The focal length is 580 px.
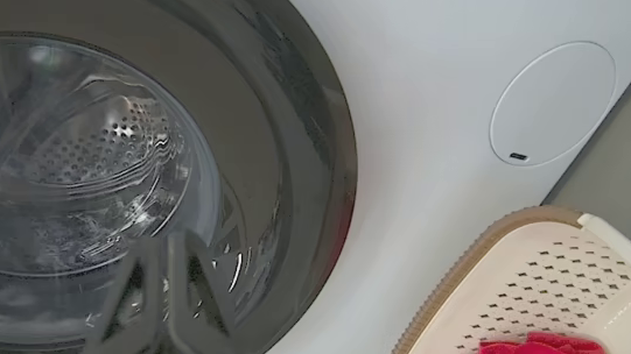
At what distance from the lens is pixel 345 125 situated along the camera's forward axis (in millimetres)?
430

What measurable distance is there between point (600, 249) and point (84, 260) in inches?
16.49

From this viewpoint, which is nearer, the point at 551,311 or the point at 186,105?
the point at 186,105

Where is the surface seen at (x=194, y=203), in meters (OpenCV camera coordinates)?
(-0.101, 0.023, 0.478)

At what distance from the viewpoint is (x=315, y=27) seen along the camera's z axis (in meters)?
0.411

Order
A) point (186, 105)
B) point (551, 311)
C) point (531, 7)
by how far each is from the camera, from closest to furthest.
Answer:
point (186, 105) < point (531, 7) < point (551, 311)

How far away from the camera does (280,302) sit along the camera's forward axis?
0.522m

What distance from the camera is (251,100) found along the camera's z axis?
400 mm

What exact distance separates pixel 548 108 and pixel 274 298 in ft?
0.910

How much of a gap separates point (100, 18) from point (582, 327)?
469 millimetres

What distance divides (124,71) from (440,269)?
1.217ft

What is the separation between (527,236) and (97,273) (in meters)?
0.354

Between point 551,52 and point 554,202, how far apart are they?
0.573ft

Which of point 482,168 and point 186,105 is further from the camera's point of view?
point 482,168

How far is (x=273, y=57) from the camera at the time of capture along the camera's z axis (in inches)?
14.95

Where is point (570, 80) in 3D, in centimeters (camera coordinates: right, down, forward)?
(20.0, -7.9, 52.3)

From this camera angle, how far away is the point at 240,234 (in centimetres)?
47.8

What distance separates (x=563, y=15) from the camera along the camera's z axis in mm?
482

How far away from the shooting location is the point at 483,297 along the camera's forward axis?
0.525m

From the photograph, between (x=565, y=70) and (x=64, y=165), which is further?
(x=565, y=70)

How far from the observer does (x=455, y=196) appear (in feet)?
1.824

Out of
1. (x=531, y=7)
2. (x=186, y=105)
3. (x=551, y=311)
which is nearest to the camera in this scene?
(x=186, y=105)

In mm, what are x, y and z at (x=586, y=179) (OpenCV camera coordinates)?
(239, 2, 599)
